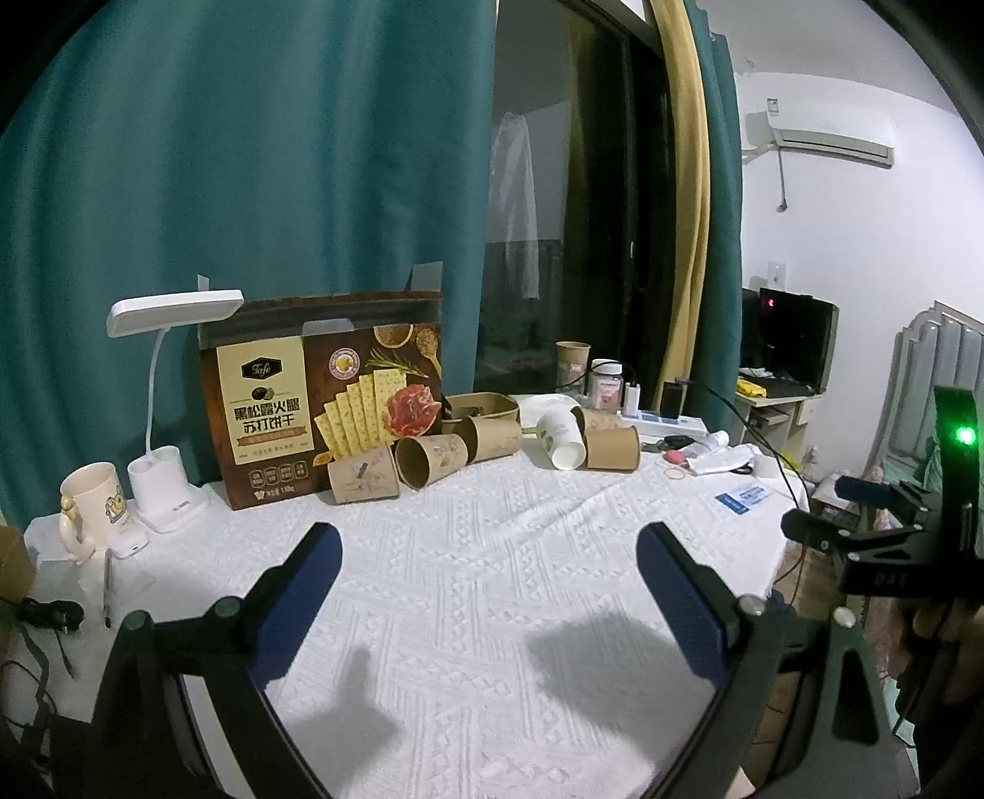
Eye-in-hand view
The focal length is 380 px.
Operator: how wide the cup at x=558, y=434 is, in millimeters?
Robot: 60 millimeters
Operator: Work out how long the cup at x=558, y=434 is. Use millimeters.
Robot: 102 millimeters
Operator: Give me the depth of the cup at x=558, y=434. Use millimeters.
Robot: 579 millimeters
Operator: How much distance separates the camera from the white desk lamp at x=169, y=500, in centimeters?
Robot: 37 centimeters
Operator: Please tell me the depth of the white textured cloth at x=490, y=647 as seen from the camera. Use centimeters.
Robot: 28 centimeters
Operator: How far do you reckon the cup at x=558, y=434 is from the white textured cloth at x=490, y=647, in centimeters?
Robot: 36 centimeters
